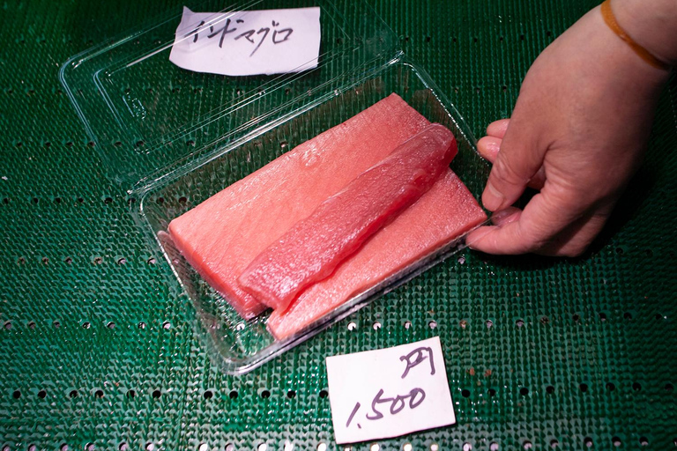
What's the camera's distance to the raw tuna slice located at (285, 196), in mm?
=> ~430 mm
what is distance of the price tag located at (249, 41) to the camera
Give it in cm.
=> ~48.7 cm
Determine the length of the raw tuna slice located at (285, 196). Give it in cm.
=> ~14.7 cm
